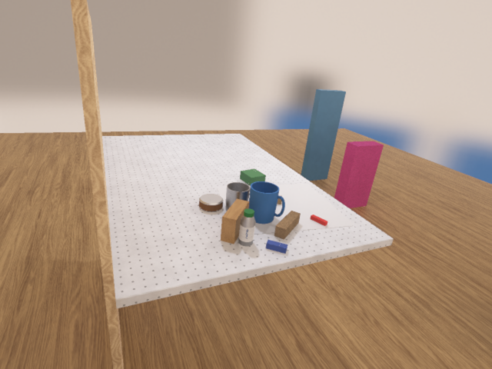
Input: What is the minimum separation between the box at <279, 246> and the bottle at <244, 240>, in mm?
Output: 41 mm
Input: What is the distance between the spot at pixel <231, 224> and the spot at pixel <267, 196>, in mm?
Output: 168 mm
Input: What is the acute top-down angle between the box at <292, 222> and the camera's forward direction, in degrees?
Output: 28 degrees
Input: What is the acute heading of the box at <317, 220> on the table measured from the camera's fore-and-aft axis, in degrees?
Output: 49 degrees
